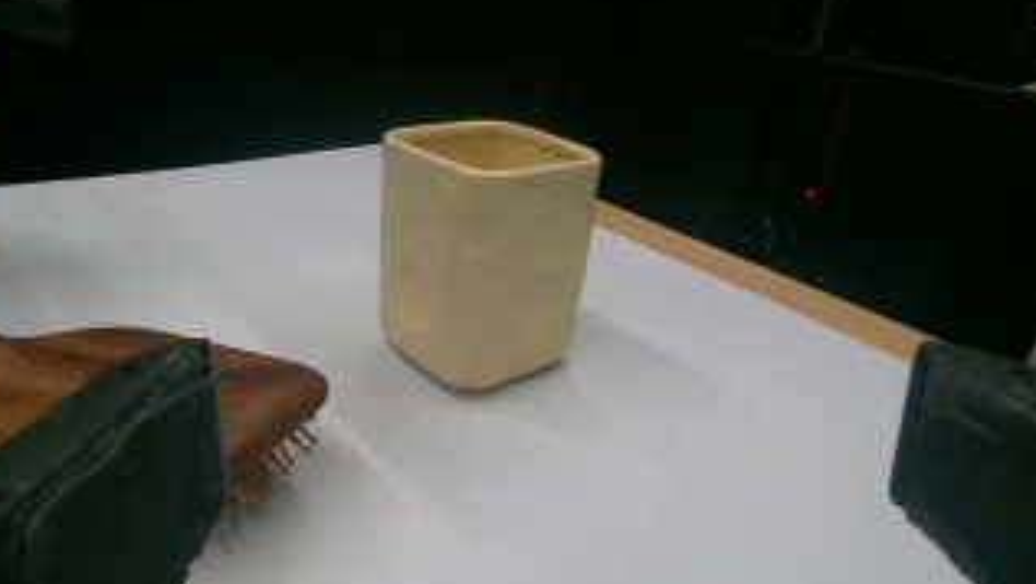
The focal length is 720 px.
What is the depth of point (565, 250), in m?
0.328
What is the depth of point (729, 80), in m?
1.552
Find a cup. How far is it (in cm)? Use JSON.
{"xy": [486, 178], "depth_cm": 28.6}
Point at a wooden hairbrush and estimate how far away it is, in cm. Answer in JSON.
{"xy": [34, 369], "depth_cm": 25.6}
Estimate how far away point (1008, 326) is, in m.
1.563
